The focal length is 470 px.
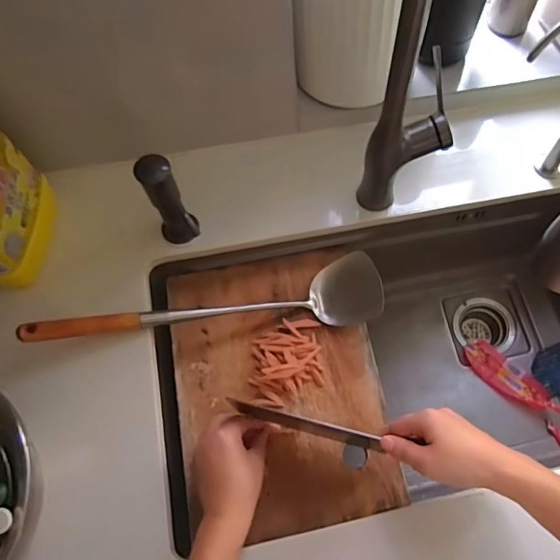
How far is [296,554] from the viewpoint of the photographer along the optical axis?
472 millimetres

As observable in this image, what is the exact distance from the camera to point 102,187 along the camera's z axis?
66.9 centimetres

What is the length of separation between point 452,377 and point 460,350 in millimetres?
49

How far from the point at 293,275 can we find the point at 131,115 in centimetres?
30.1

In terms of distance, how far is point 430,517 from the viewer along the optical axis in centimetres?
47.4

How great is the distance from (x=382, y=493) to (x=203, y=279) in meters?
0.359

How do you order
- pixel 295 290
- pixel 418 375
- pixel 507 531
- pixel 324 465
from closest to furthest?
1. pixel 507 531
2. pixel 324 465
3. pixel 295 290
4. pixel 418 375

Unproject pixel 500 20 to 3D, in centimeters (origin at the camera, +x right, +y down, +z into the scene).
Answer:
(32.6, -37.9, 66.8)

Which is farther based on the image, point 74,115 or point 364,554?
point 74,115

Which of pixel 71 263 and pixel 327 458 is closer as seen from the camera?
pixel 327 458

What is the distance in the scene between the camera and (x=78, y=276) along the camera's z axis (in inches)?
26.02

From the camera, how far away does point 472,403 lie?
0.709 meters

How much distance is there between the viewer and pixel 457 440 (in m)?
0.400

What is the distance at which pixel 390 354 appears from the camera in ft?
2.497

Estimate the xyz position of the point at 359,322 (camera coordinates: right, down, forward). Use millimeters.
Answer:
(106, 56, 601)

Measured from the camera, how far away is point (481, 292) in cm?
79.8

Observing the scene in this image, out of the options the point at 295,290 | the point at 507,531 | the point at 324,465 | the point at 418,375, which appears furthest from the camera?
the point at 418,375

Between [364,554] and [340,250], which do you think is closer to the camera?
[364,554]

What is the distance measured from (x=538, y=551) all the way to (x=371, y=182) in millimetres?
440

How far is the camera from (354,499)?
522 mm

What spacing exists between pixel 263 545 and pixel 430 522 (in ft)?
0.579

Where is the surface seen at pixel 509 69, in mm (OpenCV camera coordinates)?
(360, -327, 706)

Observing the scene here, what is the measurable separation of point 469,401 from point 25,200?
2.182 feet
